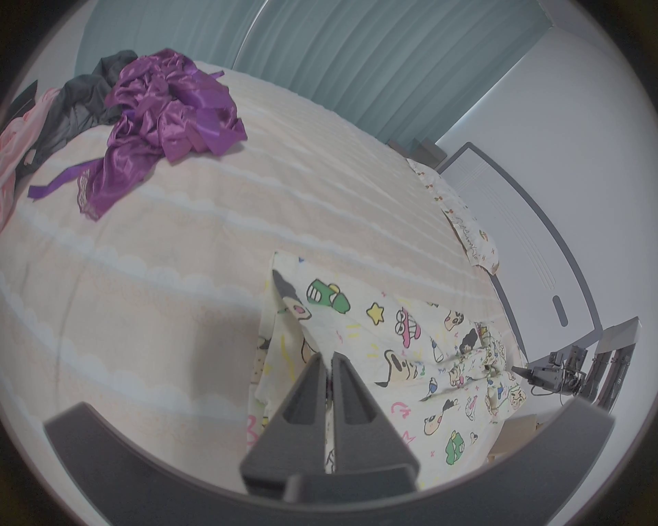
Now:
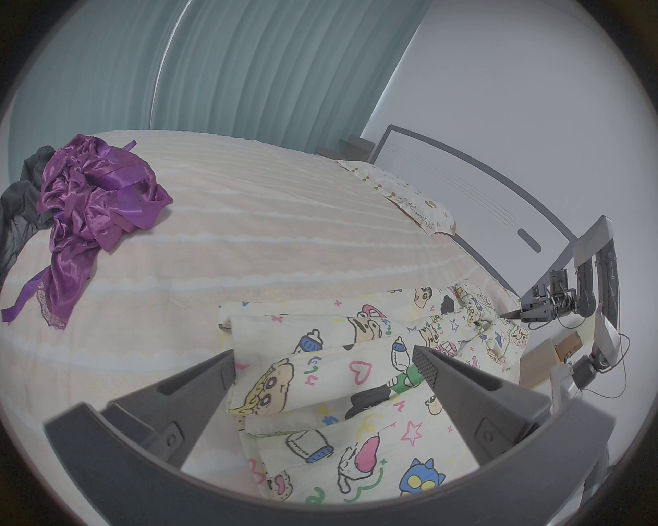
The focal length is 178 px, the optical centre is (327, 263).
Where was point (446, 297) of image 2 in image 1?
[473, 330]
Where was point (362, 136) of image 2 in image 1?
[437, 143]
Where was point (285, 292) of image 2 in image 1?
[336, 263]
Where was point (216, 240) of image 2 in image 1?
[282, 189]
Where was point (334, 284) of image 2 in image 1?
[381, 274]
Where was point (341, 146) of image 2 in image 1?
[413, 146]
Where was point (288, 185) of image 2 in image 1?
[358, 165]
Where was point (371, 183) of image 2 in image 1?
[433, 193]
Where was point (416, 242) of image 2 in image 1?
[459, 266]
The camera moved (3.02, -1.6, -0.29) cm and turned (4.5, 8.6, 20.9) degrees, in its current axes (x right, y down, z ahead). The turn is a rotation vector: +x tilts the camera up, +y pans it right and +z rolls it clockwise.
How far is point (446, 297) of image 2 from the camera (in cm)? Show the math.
Match in image 1: (473, 330)
Lens distortion: too large to triangulate
Depth by eye ≈ 29.1 cm
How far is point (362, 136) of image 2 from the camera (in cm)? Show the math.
Match in image 1: (437, 143)
Lens distortion: too large to triangulate
Depth by eye ≈ 143.9 cm
